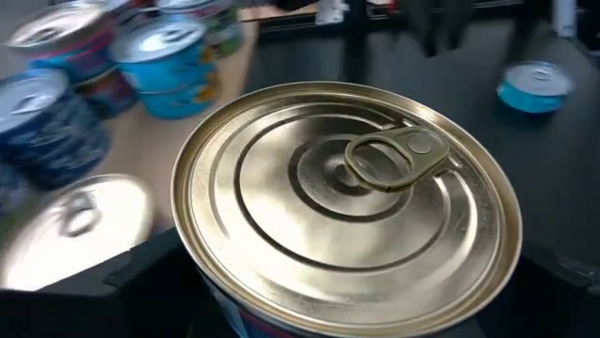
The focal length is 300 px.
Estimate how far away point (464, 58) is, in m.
0.549
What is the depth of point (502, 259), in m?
0.071
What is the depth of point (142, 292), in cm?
6.5
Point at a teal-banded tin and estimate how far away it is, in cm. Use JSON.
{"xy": [178, 103], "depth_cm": 28.8}
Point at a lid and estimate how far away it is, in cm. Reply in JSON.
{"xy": [347, 212], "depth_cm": 8.1}
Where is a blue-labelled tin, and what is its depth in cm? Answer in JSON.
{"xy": [536, 85], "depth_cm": 42.7}
